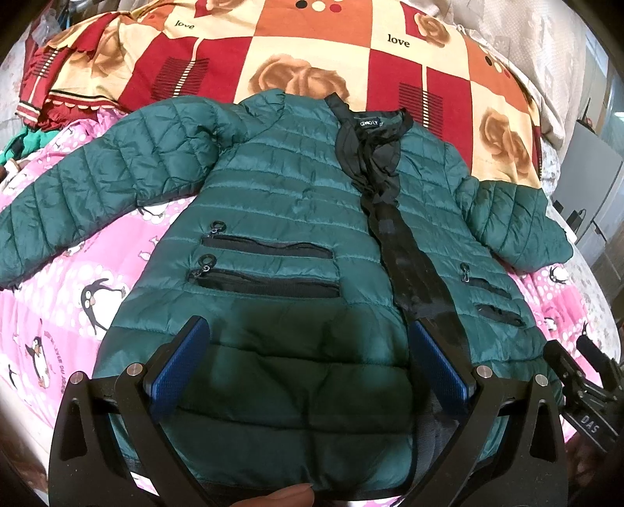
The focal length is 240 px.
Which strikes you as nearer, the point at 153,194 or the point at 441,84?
the point at 153,194

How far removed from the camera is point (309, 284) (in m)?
0.172

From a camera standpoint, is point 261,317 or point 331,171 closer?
point 261,317

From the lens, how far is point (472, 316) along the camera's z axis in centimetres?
18.4

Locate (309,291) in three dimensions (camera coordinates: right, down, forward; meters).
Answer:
(0.000, 0.025, 0.166)

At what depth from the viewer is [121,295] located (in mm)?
161

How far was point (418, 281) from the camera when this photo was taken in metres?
0.199

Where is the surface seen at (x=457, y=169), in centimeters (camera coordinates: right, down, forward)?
(29.7, -17.2, 39.5)

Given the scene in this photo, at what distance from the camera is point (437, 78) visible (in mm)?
388

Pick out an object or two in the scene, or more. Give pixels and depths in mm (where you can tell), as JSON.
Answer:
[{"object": "green jacket", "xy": [289, 234], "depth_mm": 215}, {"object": "black zipper strip", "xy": [410, 265], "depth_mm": 216}, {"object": "sleeve", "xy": [98, 187]}]

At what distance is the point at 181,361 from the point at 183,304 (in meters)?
0.070

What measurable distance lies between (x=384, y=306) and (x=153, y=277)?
0.573ft

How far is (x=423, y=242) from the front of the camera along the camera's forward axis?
26.2 cm

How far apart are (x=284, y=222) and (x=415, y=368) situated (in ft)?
0.554

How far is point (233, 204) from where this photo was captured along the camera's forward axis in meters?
0.232

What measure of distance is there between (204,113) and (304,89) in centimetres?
23.7

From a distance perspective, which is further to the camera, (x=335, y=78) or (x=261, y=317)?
(x=335, y=78)

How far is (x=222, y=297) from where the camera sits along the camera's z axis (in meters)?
0.152
